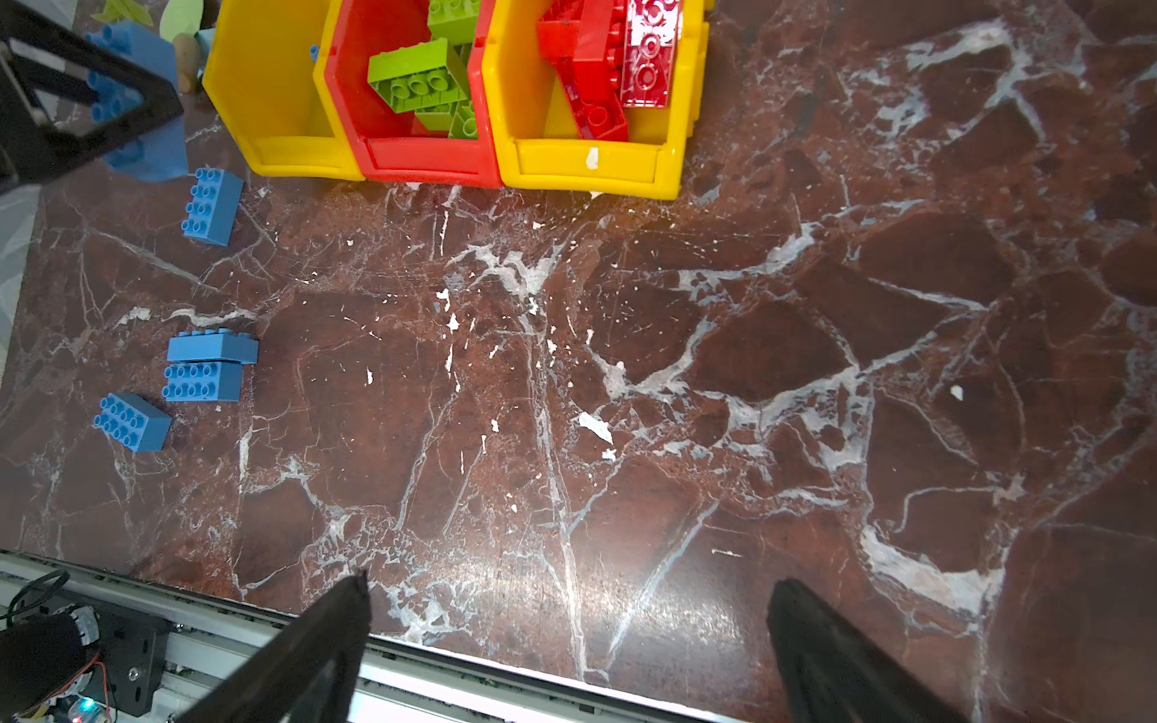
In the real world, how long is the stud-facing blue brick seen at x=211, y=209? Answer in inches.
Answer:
approximately 2.5 inches
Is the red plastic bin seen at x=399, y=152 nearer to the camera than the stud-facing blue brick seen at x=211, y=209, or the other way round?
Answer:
the red plastic bin
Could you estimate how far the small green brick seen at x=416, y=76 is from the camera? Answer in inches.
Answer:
approximately 11.4 inches
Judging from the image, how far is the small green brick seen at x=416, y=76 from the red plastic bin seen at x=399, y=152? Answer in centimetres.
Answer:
approximately 4.9 centimetres
